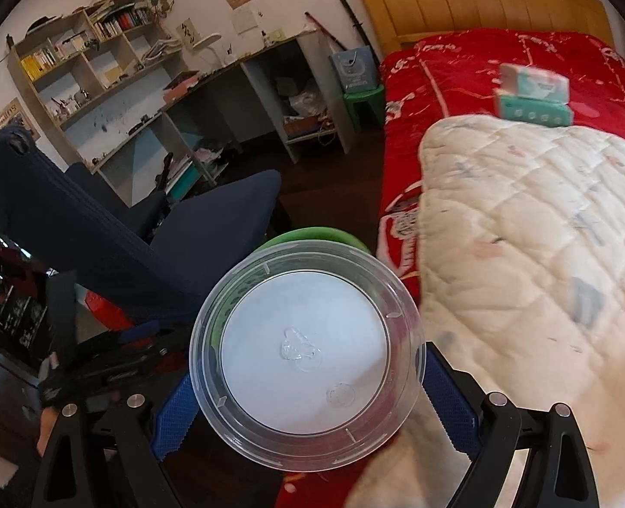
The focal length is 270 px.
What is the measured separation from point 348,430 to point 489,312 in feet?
0.421

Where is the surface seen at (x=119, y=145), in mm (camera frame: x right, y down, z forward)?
(-1218, -716, 1259)

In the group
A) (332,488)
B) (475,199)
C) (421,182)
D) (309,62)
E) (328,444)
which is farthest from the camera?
(309,62)

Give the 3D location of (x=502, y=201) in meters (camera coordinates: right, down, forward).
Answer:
(0.185, -0.055, 0.208)

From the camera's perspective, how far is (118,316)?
2.044 feet

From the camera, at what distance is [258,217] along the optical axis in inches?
22.74

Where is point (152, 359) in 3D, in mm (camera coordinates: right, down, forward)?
(-132, 84, 176)

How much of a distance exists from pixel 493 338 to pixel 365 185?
1158mm

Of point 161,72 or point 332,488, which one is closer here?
point 332,488

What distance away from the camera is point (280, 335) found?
105 millimetres

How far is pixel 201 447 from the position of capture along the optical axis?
64.9cm

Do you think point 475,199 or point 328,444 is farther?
point 475,199

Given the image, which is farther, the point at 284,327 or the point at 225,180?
the point at 225,180

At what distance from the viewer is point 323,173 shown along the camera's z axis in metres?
1.429

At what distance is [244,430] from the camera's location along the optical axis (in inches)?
3.60

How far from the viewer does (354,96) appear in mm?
1405

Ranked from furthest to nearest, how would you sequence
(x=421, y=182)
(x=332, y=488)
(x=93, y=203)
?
(x=421, y=182) → (x=93, y=203) → (x=332, y=488)

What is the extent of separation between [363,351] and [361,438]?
39 mm

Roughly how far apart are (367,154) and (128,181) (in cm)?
155.6

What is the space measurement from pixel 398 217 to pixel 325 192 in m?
0.974

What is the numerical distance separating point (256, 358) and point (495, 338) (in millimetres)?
150

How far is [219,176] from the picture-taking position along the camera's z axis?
2.051 meters

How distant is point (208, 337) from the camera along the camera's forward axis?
0.103m
